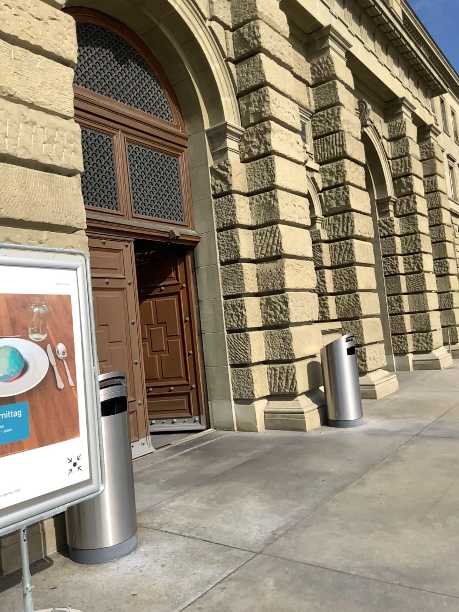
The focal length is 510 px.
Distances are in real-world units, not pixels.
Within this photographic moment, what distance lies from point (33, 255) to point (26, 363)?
59cm

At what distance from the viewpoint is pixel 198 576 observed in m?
3.07

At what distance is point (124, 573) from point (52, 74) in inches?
156

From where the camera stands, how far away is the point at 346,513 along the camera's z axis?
12.6ft

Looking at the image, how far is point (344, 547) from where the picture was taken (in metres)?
3.35

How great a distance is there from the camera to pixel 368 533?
3500mm

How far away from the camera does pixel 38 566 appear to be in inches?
132

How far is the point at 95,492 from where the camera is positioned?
2.93m

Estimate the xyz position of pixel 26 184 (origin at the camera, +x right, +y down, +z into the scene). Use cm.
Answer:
(-162, -92, 405)

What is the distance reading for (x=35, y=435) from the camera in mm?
2633

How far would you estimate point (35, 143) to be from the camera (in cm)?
416

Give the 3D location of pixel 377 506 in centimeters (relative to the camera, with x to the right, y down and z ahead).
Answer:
(114, 158, 386)

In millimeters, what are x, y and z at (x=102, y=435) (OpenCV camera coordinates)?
(-734, 793, 2963)

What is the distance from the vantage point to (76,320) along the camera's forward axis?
2.88 meters
